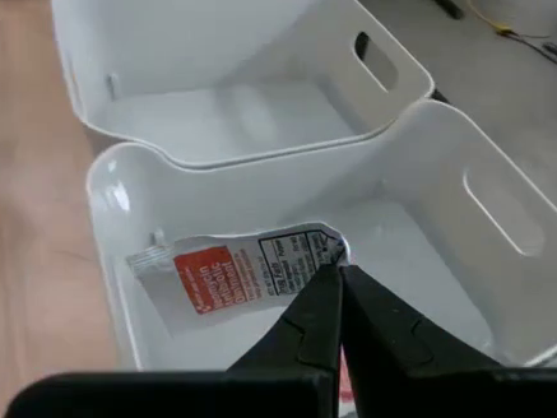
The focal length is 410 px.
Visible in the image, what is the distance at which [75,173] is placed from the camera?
0.26 m

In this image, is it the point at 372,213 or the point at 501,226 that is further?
the point at 372,213

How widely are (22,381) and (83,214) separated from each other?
0.308 ft

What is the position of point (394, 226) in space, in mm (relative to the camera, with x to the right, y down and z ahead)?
(76, 11, 268)

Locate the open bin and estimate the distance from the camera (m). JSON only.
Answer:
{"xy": [488, 222], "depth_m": 0.220}

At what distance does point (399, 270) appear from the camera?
0.815ft

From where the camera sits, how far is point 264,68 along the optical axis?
0.33m

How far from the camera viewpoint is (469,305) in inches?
9.39

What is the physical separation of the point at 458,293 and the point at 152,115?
0.24 m

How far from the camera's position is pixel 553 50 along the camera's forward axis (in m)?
2.54

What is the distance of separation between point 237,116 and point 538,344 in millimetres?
241

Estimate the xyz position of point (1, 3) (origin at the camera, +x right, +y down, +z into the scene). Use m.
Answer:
(-0.234, -0.174, 0.360)

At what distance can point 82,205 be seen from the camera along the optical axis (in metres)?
0.25

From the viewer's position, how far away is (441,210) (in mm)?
250

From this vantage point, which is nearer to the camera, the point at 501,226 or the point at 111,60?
the point at 501,226

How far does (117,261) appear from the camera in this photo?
0.15 m

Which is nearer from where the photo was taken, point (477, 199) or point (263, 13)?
point (477, 199)

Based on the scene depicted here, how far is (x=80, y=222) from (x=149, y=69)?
0.12m
